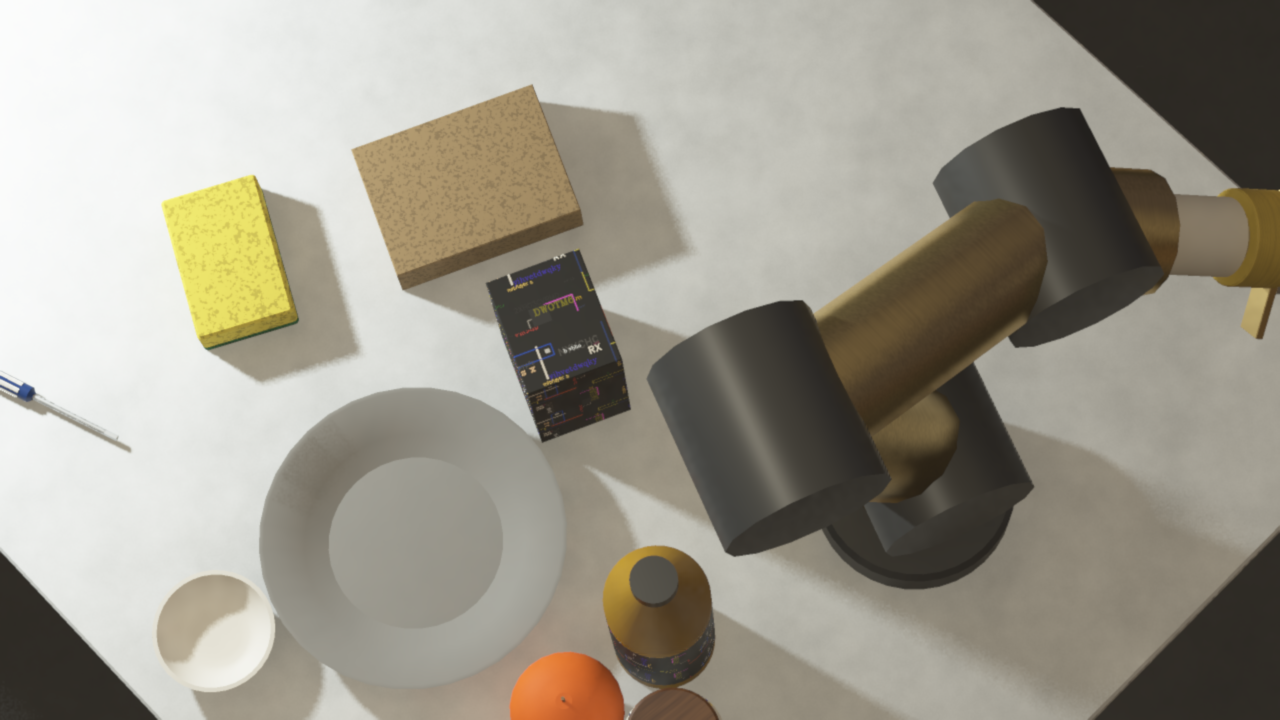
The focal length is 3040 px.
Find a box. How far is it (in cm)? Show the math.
Location: (467, 187)
Edge pixels: (377, 219), (558, 153)
Size in pixels = sqrt((558 - 377)**2 + (219 - 153)**2) = 193 px
Physical size ~ 13.4 cm
Depth = focal length * physical size / size in pixels = 3040 * 13.4 / 193 = 211.1 cm
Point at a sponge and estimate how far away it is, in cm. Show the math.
Location: (229, 262)
Edge pixels: (208, 187), (250, 337)
Size in pixels = sqrt((250 - 208)**2 + (337 - 187)**2) = 156 px
Physical size ~ 11.1 cm
Depth = focal length * physical size / size in pixels = 3040 * 11.1 / 156 = 216.3 cm
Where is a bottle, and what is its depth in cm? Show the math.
Location: (660, 616)
Edge pixels: (607, 623), (712, 610)
Size in pixels = sqrt((712 - 607)**2 + (623 - 610)**2) = 106 px
Physical size ~ 6.7 cm
Depth = focal length * physical size / size in pixels = 3040 * 6.7 / 106 = 192.2 cm
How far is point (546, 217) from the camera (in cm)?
210.1
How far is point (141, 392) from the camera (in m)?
2.12
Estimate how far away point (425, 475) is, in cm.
208.6
